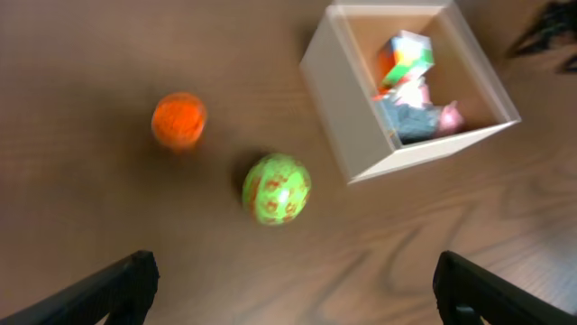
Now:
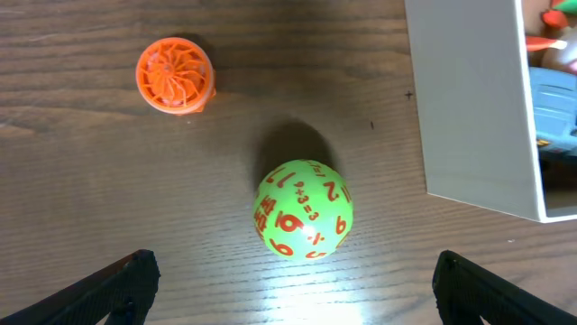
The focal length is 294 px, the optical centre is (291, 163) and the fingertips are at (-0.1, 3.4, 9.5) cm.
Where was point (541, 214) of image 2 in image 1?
[395, 146]
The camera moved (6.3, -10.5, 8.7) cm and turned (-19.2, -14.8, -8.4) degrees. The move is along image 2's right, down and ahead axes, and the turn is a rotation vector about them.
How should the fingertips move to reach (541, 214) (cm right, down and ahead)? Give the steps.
Same point in image 1: (395, 146)
Lens distortion: small
Corrected for the turn = (395, 146) rotated by (19.2, 14.8, 8.4) degrees = (515, 57)
Parallax in y = 57 - 214 = -157 px
Pixels from centre = 57 - 163 = -106 px
Depth = (focal length * move down - pixels from centre * move ahead) / parallax = (294 * (-10.5) - (-106) * 8.7) / (-157) = (-3087 - (-922.2)) / (-157) = -2164.8 / (-157) = 13.8 cm
Right of the camera ~ 11.9 cm
Down from the camera ~ 2.4 cm
From the fingertips = (right, down, depth) - fingertips = (11.9, 2.4, 13.8) - (-0.1, 3.4, 9.5) = (12.0, -1.0, 4.3) cm
Between the fingers? no
